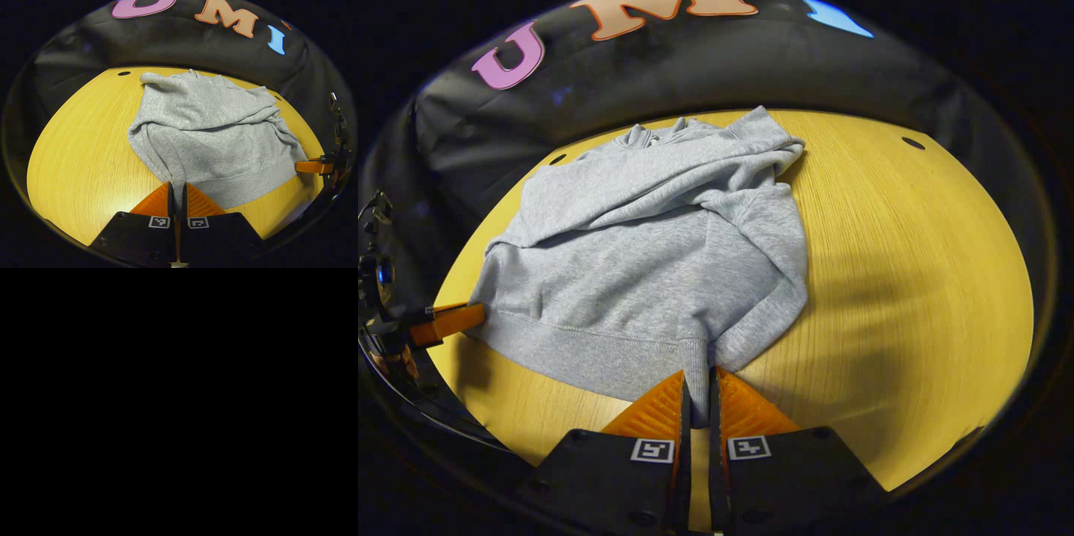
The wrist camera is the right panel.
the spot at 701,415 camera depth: 9 centimetres
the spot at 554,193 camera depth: 23 centimetres
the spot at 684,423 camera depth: 8 centimetres
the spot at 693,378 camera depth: 11 centimetres
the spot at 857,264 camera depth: 16 centimetres
